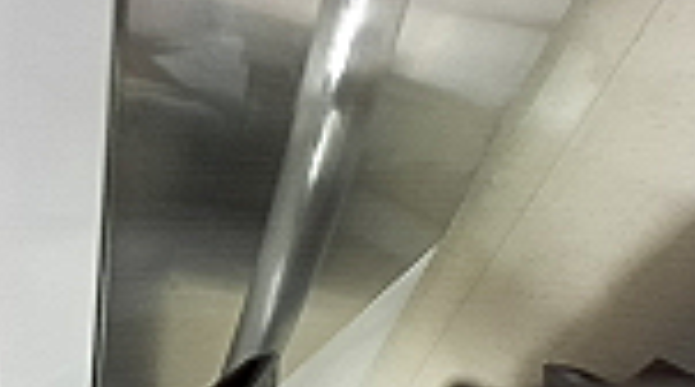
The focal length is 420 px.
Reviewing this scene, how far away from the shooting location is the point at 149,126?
14.5 centimetres

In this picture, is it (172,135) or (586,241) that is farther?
(586,241)

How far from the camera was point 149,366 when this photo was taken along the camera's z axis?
0.757ft

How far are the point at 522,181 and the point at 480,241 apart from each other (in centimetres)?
16.2

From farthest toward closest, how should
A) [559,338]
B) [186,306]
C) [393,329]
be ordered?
1. [393,329]
2. [559,338]
3. [186,306]

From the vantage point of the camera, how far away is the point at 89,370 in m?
0.195

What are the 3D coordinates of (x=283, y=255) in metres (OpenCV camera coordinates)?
(-0.030, 0.029, 0.192)

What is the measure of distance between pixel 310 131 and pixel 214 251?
0.078m

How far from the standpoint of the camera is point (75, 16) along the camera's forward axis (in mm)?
113

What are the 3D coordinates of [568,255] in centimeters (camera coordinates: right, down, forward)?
(43.7, 12.3, 82.6)

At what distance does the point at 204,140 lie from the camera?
163 millimetres

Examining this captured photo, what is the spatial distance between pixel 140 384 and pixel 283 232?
0.136m

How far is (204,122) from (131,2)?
0.048m

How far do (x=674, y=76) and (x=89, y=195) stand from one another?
2.760 feet

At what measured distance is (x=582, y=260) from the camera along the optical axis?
2.669 feet

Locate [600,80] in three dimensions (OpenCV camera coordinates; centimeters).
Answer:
(44.6, -19.9, 73.5)

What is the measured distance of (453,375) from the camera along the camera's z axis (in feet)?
3.379

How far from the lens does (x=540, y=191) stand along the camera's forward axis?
828 mm

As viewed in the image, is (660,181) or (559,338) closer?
(660,181)

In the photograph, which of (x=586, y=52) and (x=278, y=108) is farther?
(x=586, y=52)

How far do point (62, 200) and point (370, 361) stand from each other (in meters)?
0.984

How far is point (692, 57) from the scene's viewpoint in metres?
0.662

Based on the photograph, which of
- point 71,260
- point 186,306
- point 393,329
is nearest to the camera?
point 71,260
